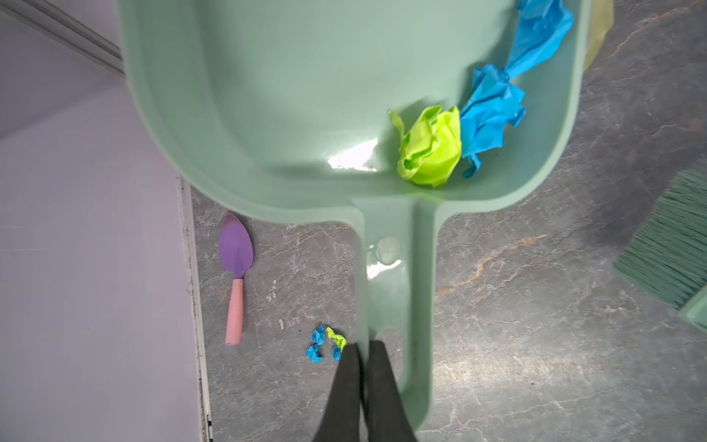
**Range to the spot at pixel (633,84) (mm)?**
The spot at pixel (633,84) sits about 343 mm away.

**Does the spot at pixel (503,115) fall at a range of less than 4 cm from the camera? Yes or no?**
No

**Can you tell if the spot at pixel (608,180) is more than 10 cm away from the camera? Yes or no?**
Yes

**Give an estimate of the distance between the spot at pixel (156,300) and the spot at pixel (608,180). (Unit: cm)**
About 75.9 cm apart.

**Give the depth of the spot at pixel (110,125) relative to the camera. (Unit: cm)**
Around 44.5 cm.

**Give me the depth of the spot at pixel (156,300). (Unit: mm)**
Approximately 466 mm.

